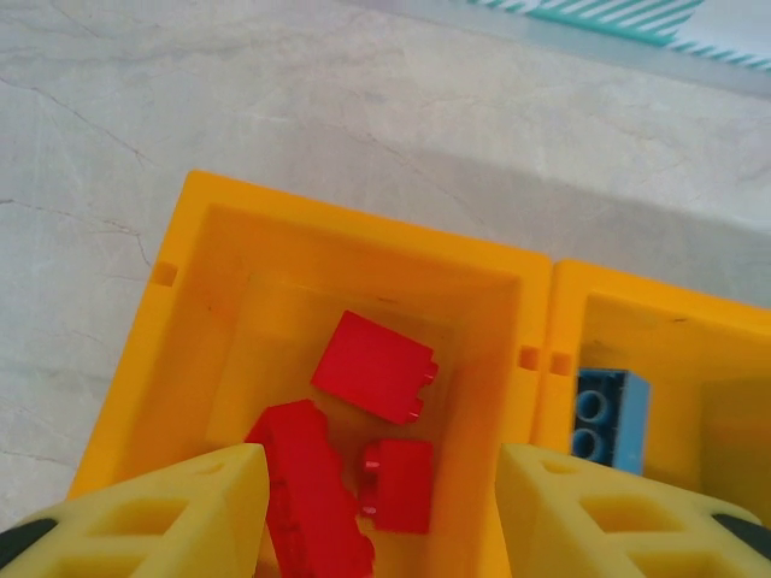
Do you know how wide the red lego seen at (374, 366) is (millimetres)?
39 mm
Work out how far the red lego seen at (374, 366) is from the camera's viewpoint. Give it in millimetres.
181 mm
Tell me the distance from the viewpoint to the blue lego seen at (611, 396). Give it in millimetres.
189 mm
